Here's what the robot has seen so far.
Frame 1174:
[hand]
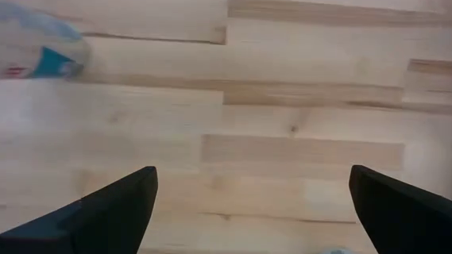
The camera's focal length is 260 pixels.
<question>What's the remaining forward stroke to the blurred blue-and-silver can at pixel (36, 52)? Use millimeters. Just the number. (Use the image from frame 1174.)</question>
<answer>157</answer>
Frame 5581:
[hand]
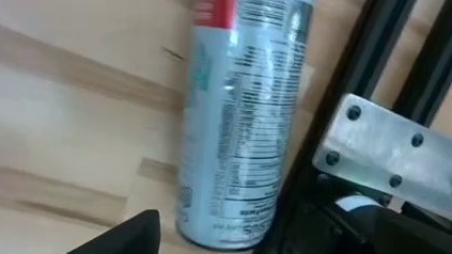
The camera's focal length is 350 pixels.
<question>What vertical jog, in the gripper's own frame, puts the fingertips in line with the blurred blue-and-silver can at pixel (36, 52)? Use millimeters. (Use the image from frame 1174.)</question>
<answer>44 up</answer>
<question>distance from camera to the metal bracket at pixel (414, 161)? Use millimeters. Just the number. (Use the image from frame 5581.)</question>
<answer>242</answer>
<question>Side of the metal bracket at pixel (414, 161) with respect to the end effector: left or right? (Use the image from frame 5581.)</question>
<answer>right</answer>
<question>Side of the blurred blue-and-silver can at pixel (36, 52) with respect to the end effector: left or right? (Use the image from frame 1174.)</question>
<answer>left</answer>
